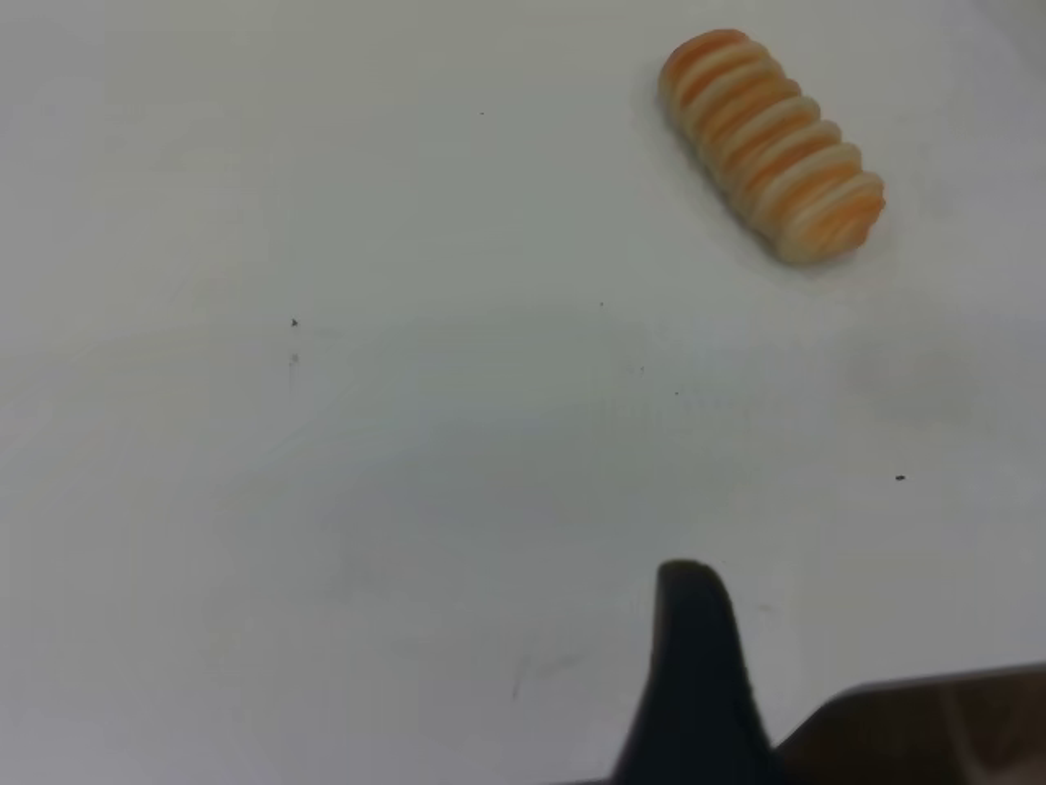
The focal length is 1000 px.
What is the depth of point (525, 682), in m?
0.42
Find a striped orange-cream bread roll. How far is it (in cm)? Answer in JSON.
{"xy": [782, 162], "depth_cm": 49.9}
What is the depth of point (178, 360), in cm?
49.1
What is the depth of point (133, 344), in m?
0.49
